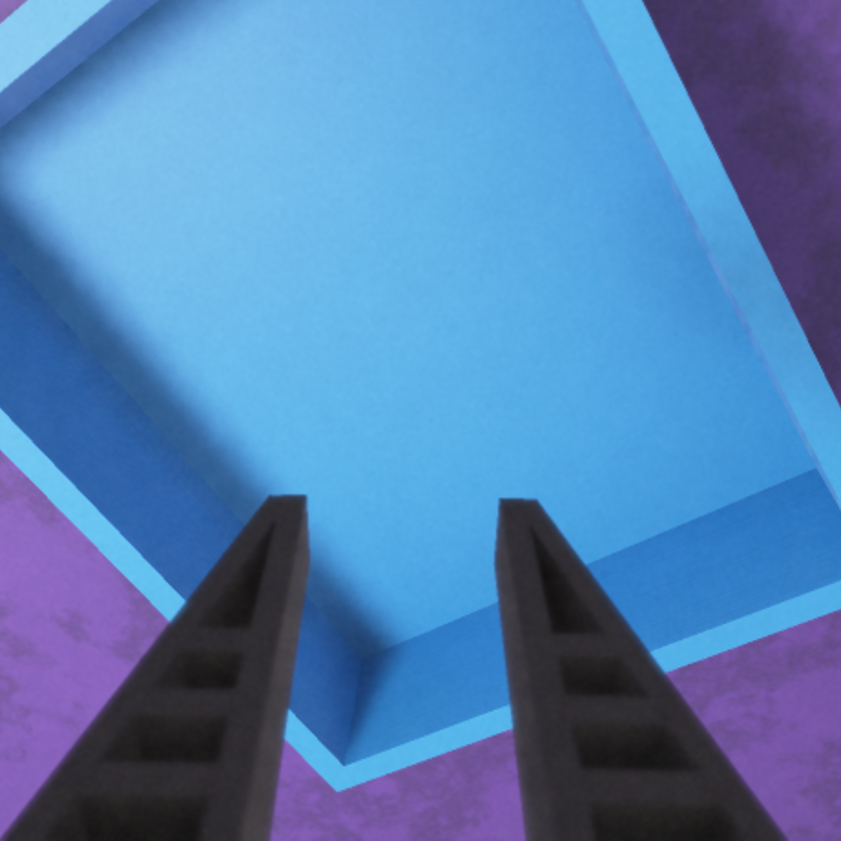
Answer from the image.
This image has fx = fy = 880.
Query: Does reaching point 710,608 mean moving the hand left or right? Use a full sentence.
Result: For alignment with point 710,608, the direction of travel is right.
Query: What is the projected distance from the fingertips to the tray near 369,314 along the approach direction? Use a full sentence.
Result: Counting only the direction the gripper points, the tray is ahead of the jaw tips by 0.105 m.
Query: Is point 81,163 sitting left or right of the fingertips? Tell me briefly.
Result: Relative to my fingers, point 81,163 is on my left.
Query: How far left or right of the fingertips is the tray? Use a full sentence.
Result: Relative to the jaws, the side-to-side position of the tray is 0.009 m to the left.
Query: Give the along-axis distance from the fingertip plane to point 81,163. Use a full sentence.
Result: The fingertips would draw even with point 81,163 after a forward move of 0.110 m.
